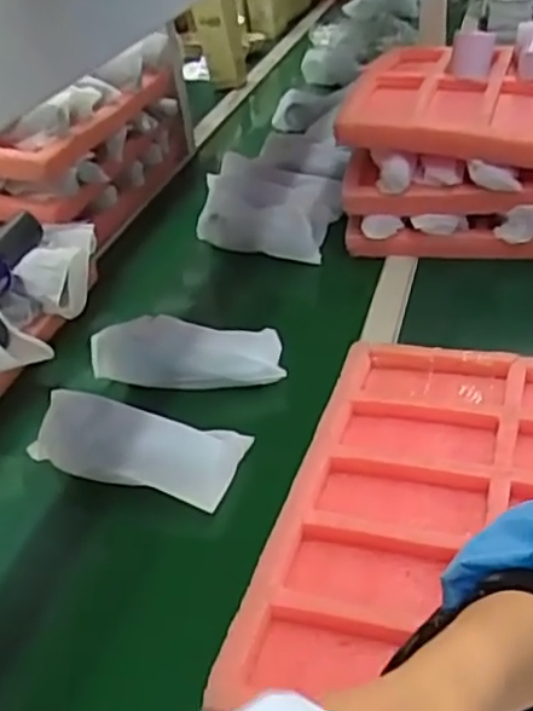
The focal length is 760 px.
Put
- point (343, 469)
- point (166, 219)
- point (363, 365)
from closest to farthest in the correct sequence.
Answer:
point (343, 469), point (363, 365), point (166, 219)

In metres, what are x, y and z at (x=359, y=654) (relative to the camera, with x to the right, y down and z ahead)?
(0.064, 0.208, 0.506)

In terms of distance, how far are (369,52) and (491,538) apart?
5.559ft

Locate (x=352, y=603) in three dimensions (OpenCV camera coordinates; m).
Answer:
(0.061, 0.178, 0.525)

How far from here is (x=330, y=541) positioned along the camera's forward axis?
0.595 meters

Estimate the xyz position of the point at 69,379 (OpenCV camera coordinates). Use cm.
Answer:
(-22.7, 3.1, 90.9)

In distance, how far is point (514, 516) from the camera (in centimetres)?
44.8

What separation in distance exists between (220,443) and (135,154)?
666mm

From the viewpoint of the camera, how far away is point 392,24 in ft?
6.562

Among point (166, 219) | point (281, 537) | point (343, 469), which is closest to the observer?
point (281, 537)

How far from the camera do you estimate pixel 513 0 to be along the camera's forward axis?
6.453 ft

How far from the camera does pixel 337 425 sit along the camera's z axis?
70.0 centimetres

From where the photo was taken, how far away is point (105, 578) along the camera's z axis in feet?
2.103

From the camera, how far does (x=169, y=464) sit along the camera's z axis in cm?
68.5

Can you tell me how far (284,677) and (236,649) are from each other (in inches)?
1.49

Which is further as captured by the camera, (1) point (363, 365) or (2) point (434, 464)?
(1) point (363, 365)

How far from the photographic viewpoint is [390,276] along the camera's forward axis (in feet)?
3.412

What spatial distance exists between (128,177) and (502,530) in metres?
0.916

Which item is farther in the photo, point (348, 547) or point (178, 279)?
point (178, 279)

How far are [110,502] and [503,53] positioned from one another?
86.5 cm

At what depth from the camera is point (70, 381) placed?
3.003 feet

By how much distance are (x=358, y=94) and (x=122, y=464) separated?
660mm
